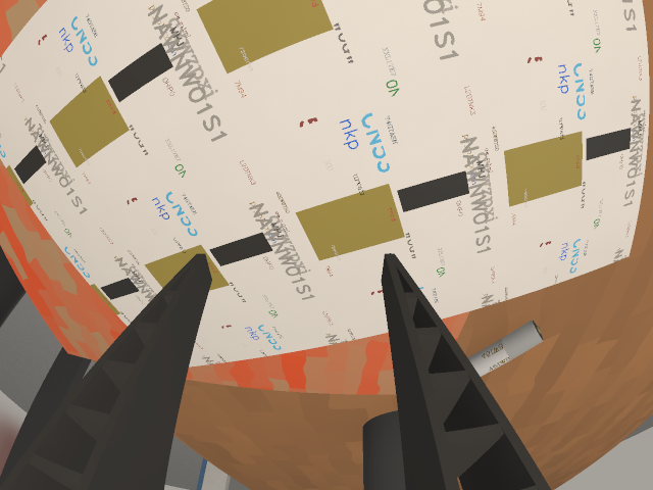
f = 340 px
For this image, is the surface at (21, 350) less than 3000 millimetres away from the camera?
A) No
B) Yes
B) Yes
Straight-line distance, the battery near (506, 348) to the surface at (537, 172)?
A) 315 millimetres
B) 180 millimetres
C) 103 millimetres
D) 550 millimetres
C) 103 millimetres
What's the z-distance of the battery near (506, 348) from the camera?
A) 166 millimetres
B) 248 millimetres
A) 166 millimetres
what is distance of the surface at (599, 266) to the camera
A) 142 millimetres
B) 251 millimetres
A) 142 millimetres
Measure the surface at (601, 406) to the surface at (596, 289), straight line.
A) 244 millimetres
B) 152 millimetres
A) 244 millimetres
